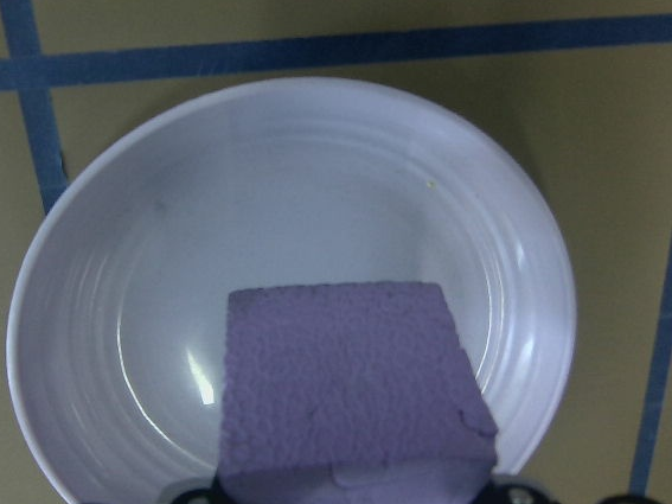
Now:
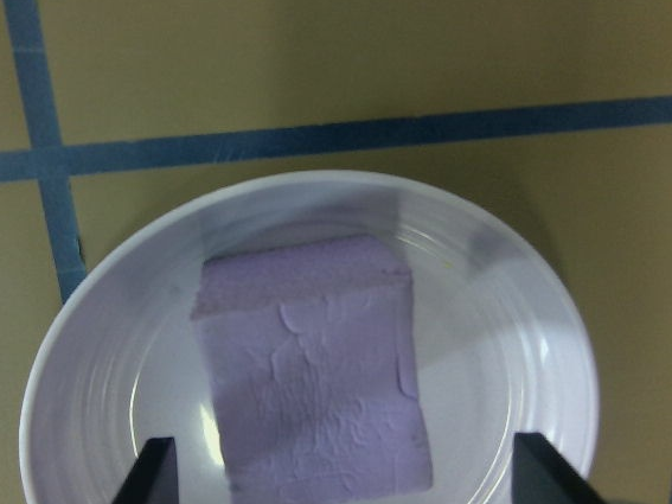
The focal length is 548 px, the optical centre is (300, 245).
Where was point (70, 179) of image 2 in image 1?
[51, 91]
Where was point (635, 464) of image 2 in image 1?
[610, 386]
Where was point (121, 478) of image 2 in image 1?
[109, 395]
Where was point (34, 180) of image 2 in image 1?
[14, 91]
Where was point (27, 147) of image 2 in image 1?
[6, 56]
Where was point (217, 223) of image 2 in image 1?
[201, 135]
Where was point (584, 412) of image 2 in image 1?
[562, 328]
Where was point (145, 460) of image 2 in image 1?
on the gripper
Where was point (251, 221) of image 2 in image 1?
[236, 134]
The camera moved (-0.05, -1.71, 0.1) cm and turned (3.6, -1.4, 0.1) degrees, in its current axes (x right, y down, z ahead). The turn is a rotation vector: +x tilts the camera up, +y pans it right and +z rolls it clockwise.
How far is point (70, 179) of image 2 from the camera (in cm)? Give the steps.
In image 1: (51, 91)
Lens distortion: small
With the camera's turn undone = (51, 91) rotated by (-3.6, 1.4, -0.1) degrees = (70, 129)
Shift in y = 129 - 179 = -50 px
Pixels from centre = 129 - 245 = -116 px
Depth = (focal length * move down - pixels from centre * move ahead) / shift = (548 * (-1.71) - (-116) * 0.1) / (-50) = (-937.08 - (-11.6)) / (-50) = -925.48 / (-50) = 18.5 cm
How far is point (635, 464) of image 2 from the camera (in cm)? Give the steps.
In image 1: (610, 386)
Lens distortion: small
With the camera's turn undone = (610, 386) rotated by (-3.6, 1.4, -0.1) degrees = (634, 425)
Shift in y = 425 - 464 = -39 px
Pixels from centre = 425 - 245 = 180 px
Depth = (focal length * move down - pixels from centre * move ahead) / shift = (548 * (-1.71) - 180 * 0.1) / (-39) = (-937.08 - 18) / (-39) = -955.08 / (-39) = 24.5 cm
